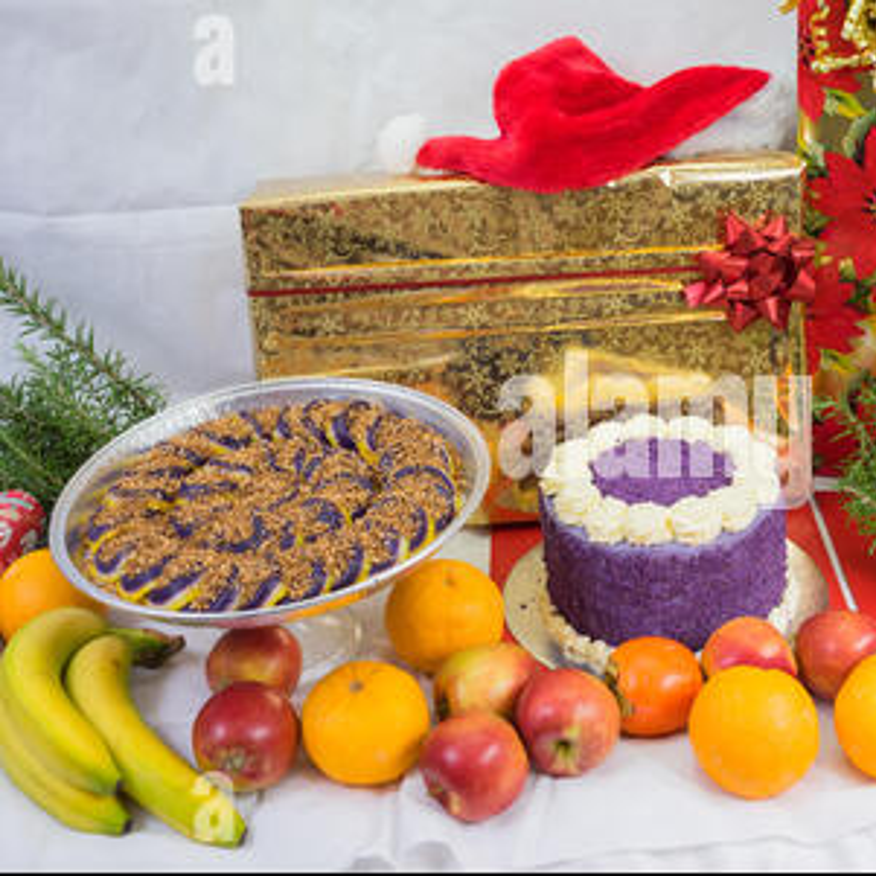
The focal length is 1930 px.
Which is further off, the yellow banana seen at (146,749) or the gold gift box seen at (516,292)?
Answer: The gold gift box.
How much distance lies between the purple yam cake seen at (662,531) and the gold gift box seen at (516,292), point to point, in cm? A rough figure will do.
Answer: 24 cm.
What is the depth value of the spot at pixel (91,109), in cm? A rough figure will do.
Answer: 150 cm.
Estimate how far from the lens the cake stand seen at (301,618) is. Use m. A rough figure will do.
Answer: 1.24 m.
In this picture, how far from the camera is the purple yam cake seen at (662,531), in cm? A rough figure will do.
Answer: 121 cm.
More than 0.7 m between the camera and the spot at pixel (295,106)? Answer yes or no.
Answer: Yes.
